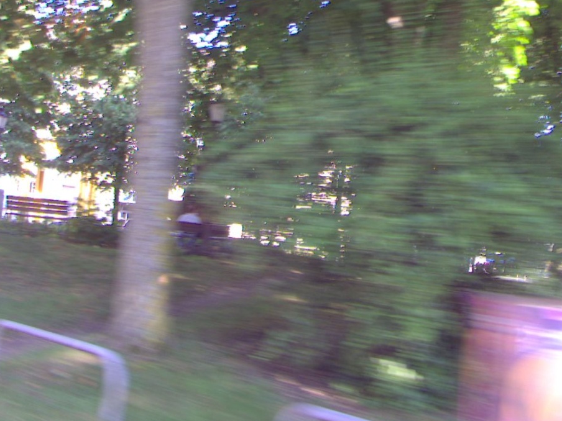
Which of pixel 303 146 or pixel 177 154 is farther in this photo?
pixel 177 154

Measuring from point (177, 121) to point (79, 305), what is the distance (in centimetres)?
358

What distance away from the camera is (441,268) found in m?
4.02

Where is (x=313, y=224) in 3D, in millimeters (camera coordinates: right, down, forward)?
(231, 98, 4359)

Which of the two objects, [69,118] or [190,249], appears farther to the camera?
[69,118]

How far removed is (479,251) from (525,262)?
1.37 feet

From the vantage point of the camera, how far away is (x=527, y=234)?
3945mm

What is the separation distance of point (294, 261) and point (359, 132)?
113cm

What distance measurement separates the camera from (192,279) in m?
10.6

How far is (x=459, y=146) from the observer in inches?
187

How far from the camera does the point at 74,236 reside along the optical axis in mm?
13997

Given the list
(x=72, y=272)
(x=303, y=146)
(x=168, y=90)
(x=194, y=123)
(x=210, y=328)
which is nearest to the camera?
(x=303, y=146)

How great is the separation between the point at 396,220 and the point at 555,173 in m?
1.86

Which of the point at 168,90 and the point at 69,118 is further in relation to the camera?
the point at 69,118

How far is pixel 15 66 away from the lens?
47.8ft

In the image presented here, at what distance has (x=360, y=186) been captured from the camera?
4.61 meters

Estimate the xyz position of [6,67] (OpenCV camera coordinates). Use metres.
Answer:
(-6.33, -3.16, 15.04)

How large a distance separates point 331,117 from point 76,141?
30344 mm

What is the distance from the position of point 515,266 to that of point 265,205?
71.0 inches

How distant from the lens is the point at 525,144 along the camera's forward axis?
5003 millimetres

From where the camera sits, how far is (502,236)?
14.0 ft

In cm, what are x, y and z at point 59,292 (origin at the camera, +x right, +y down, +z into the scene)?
(-310, 112, 883)

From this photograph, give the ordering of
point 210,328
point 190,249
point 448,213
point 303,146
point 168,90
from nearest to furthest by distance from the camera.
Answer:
point 448,213, point 303,146, point 168,90, point 210,328, point 190,249
